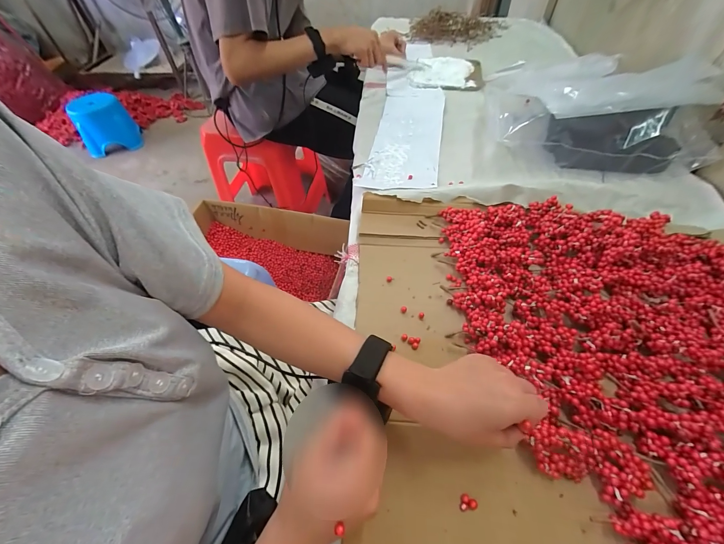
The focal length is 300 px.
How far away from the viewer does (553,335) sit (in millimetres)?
367

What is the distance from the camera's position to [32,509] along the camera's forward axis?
0.120 metres

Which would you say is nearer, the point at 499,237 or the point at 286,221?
the point at 499,237

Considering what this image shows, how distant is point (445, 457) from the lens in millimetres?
312

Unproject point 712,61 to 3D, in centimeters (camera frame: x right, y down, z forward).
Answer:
(61.2, -36.7, 53.1)

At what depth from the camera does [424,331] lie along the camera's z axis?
393 mm

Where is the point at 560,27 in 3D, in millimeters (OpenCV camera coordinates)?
(673, -828, 1029)

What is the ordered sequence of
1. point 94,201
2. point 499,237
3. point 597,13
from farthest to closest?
point 597,13, point 499,237, point 94,201

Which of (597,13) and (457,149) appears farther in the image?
(597,13)

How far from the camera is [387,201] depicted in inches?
19.54

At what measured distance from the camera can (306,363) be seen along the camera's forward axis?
285 millimetres

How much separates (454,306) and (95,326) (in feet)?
1.200

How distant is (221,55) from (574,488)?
3.267ft

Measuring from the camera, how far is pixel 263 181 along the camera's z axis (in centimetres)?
153.9

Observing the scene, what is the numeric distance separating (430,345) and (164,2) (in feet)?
8.234

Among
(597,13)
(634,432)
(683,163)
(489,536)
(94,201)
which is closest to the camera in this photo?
(94,201)

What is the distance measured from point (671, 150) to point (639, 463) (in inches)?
21.56

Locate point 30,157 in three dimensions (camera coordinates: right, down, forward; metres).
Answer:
(-0.173, -0.060, 0.159)

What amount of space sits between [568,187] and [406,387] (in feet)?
1.482

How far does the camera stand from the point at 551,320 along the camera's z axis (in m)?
0.381

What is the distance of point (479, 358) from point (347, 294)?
21.1 centimetres

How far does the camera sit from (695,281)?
39.6 centimetres

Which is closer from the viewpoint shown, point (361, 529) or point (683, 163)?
point (361, 529)
